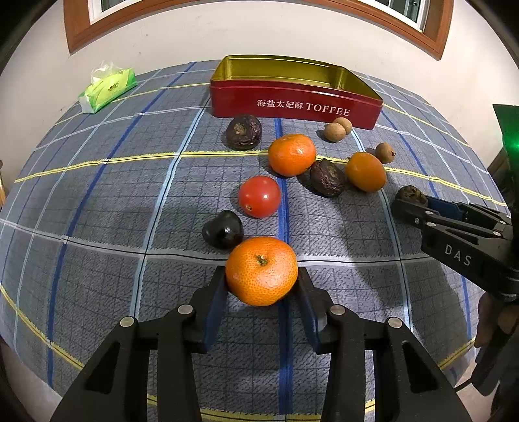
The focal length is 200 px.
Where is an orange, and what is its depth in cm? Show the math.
Position in the image: (262, 266)
Edge pixels: (225, 271), (297, 271)
Size in the image = 297 - 225 = 72 px
Actual size: about 3.9 cm
Distance = focal length * actual size / size in the image = 200 * 3.9 / 72 = 10.8 cm
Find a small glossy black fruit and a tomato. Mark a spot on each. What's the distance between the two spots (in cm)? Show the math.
Small glossy black fruit: at (222, 232), depth: about 12.5 cm
Tomato: at (260, 194), depth: about 13.6 cm
Difference across the image: about 3.5 cm
Depth difference = 13.6 - 12.5 = 1.1 cm
Total distance = sqrt(difference across the image^2 + depth difference^2) = sqrt(3.5^2 + 1.1^2) = 3.7 cm
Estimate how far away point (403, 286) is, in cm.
12.6
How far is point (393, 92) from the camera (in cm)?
40.6
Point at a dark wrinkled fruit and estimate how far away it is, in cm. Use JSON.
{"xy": [244, 129], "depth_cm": 18.1}
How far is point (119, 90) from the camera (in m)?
0.301
